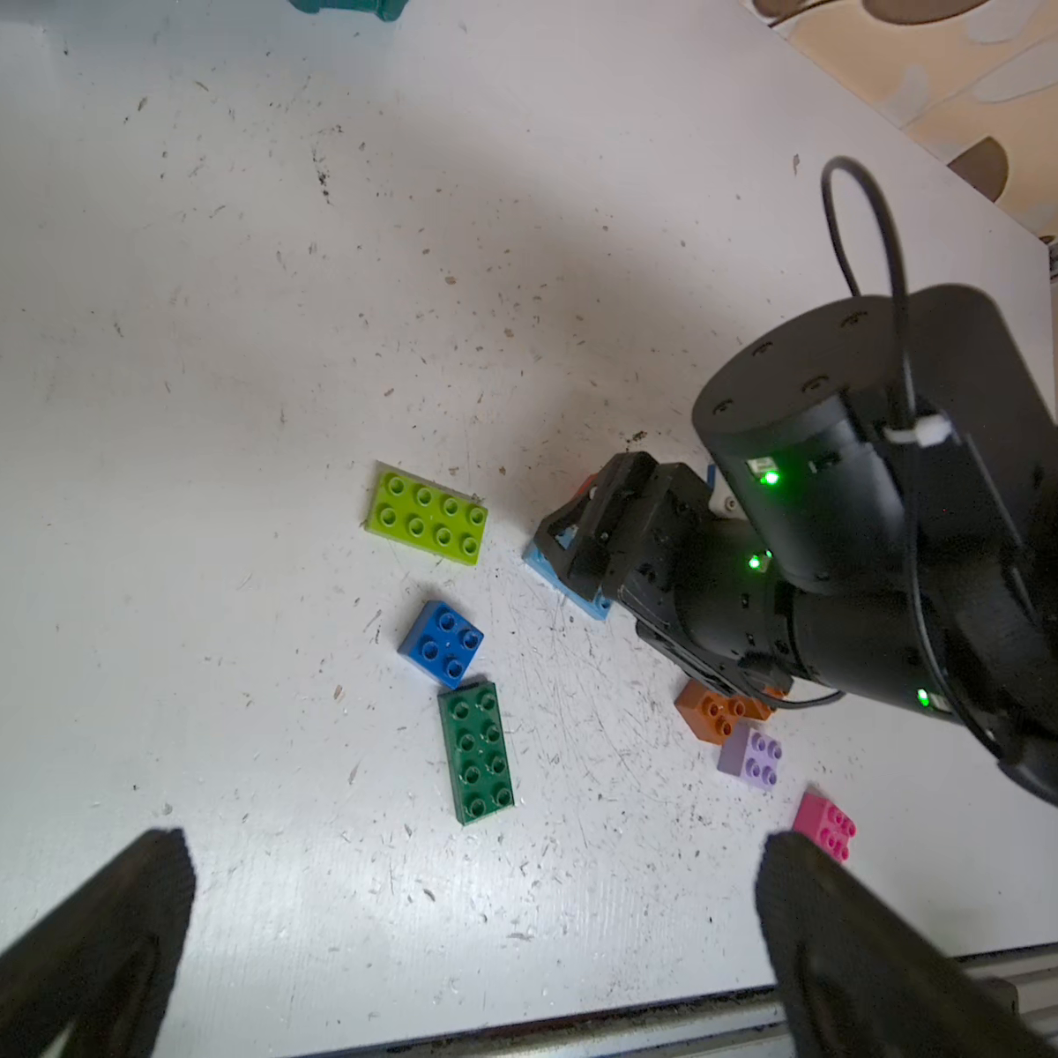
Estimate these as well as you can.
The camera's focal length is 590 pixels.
For the blue square lego brick at (x=439, y=644), the width is 3.6 centimetres.
The blue square lego brick at (x=439, y=644) has a depth from the camera of 30.4 centimetres.
